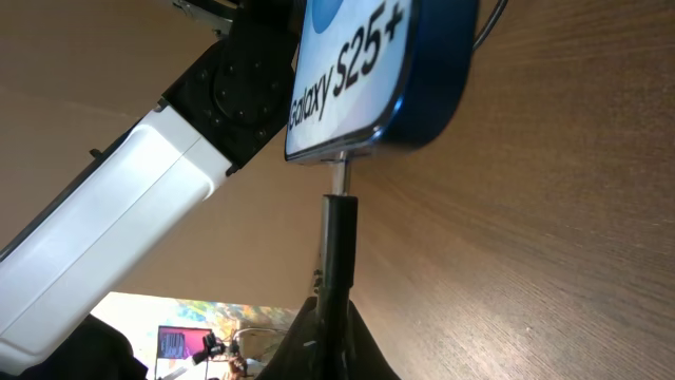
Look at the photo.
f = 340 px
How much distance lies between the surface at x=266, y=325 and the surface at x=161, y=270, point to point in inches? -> 71.2
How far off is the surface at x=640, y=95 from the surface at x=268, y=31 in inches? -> 9.3
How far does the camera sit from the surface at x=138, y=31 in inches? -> 27.7
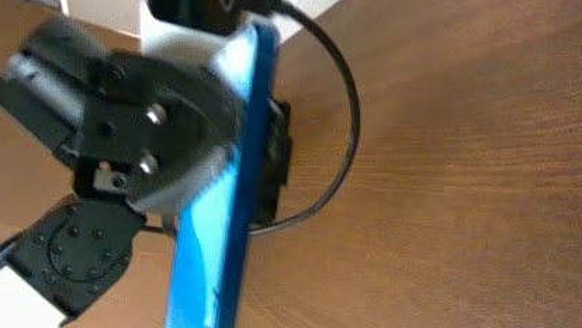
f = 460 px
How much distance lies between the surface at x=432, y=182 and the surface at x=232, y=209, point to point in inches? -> 10.3
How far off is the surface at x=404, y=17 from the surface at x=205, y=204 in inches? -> 14.5
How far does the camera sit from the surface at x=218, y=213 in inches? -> 5.7
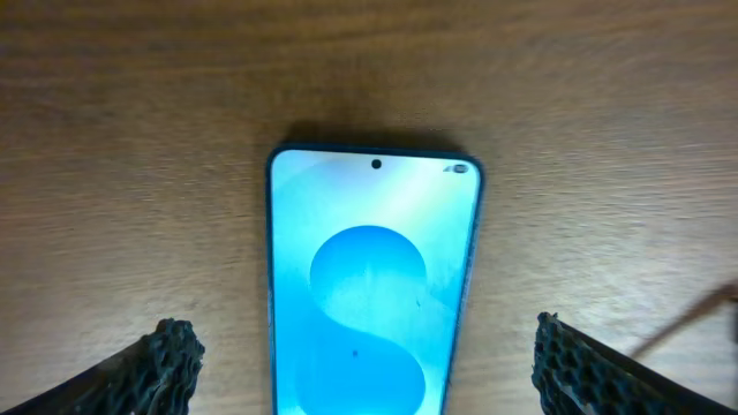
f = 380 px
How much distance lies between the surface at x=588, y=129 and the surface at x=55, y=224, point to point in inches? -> 7.8
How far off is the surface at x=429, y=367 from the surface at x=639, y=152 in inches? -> 4.5
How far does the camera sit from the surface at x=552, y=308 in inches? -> 6.1
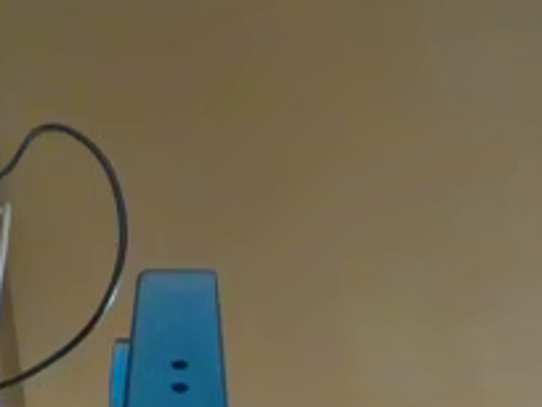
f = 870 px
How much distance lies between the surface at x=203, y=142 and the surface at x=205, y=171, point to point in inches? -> 1.2
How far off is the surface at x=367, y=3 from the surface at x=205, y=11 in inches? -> 6.4
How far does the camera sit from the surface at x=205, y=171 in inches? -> 36.0
